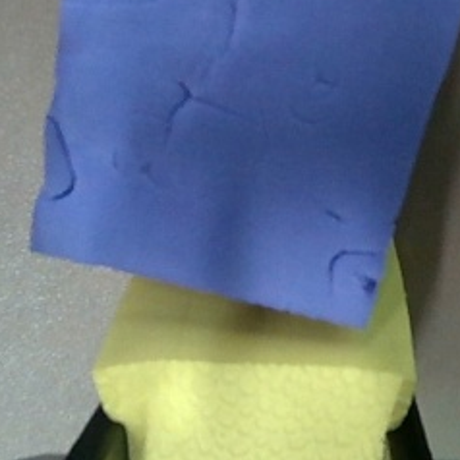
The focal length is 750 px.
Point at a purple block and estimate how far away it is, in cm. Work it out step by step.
Location: (252, 72)
Endpoints: (57, 66), (416, 151)
Size in the image = √((416 - 57)² + (151 - 66)²) = 369 px
Physical size ≈ 5.8 cm
Distance = focal length × physical size / size in the image = 750 × 5.8 / 369 = 11.8 cm
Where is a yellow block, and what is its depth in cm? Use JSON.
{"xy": [256, 410], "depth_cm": 13.4}
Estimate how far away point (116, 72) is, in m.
0.116
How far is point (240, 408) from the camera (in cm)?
13.4
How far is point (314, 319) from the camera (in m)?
0.144
